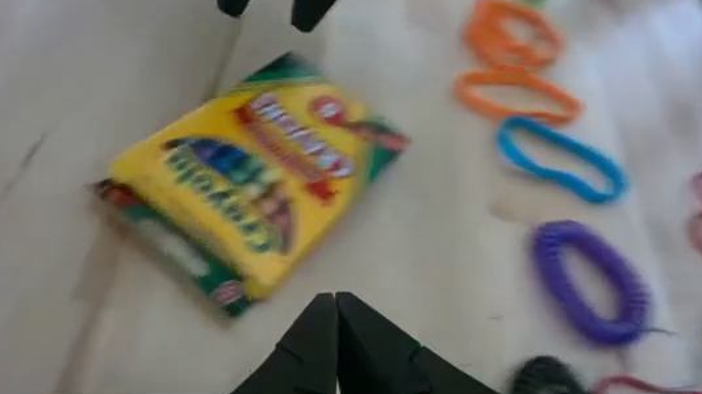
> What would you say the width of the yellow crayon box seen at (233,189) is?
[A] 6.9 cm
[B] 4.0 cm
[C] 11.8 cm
A
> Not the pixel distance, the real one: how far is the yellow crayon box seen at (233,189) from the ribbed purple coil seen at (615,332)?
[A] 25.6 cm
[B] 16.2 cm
B
